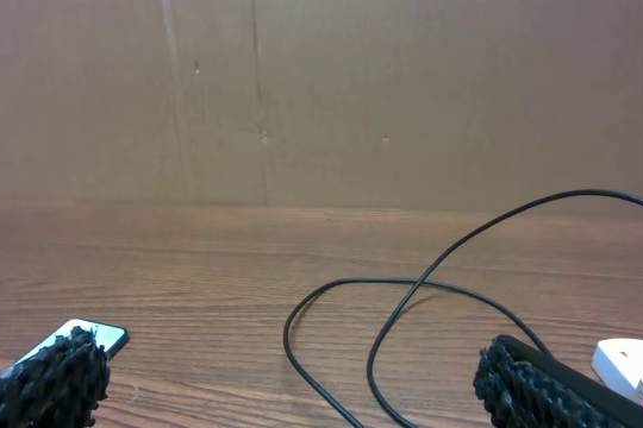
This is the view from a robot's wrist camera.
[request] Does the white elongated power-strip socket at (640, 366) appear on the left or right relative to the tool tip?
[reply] Should be right.
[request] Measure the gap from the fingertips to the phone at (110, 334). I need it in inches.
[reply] Something like 13.4 inches.
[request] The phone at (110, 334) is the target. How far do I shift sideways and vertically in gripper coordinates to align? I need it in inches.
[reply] To center the phone at (110, 334) on the tool axis, the gripper moves 7.3 inches to the left and 7.5 inches down.
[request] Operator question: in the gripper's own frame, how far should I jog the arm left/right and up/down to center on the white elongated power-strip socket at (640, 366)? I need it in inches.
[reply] Move 10.0 inches to the right and 6.1 inches down.
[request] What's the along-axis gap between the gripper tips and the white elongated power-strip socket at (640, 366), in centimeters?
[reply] Close to 14.3 centimeters.
